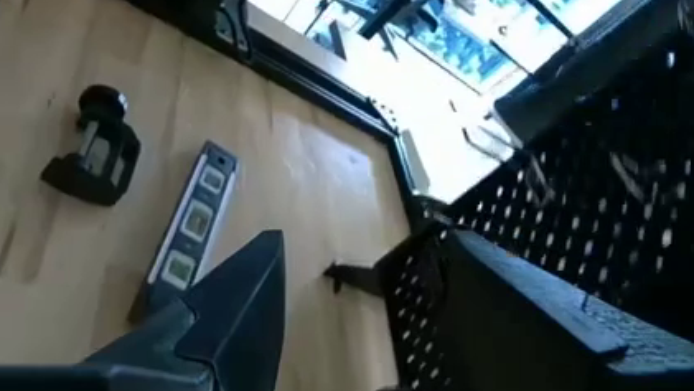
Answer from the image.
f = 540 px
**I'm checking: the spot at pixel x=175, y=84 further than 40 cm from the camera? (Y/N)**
Y

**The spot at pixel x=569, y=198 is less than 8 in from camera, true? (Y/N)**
N

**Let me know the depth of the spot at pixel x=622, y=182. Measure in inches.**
It's about 16.5 in away.

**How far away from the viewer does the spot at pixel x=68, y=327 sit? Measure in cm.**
About 35.6 cm from the camera.

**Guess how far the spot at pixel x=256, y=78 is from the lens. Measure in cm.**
Close to 71.4 cm.

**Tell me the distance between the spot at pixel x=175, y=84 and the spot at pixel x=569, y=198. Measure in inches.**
About 16.5 in, straight-line.

